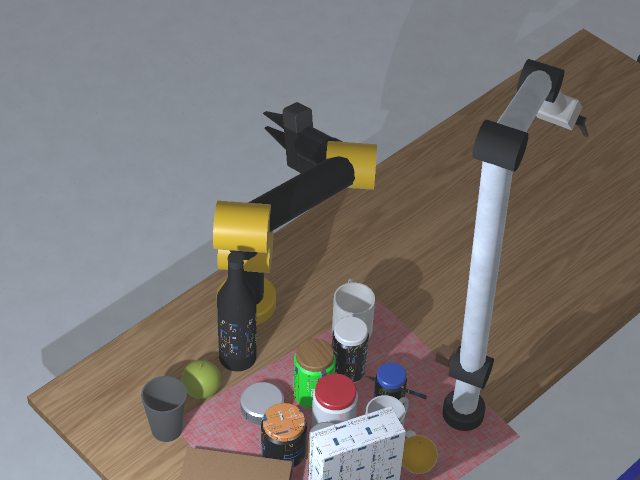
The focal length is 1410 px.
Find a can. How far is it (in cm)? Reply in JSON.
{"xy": [259, 400], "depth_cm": 275.1}
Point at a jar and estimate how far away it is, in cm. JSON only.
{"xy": [334, 399], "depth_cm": 263.0}
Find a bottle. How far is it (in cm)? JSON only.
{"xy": [236, 318], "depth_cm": 271.8}
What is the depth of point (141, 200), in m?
4.076
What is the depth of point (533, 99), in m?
2.361
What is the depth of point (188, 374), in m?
2.754
